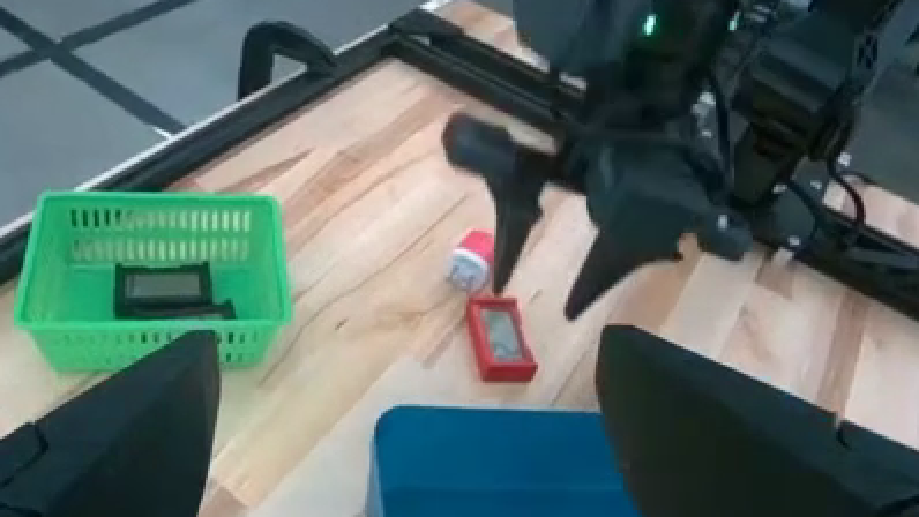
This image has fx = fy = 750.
**how far do I still have to push forward to be even with the basket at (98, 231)
Answer in m. A rough figure will do. Reply in plain English.**
I'd say 0.37 m.

**If the gripper were to line up with the basket, would it shift left or right? Reply in plain English.**
It's left for the basket.

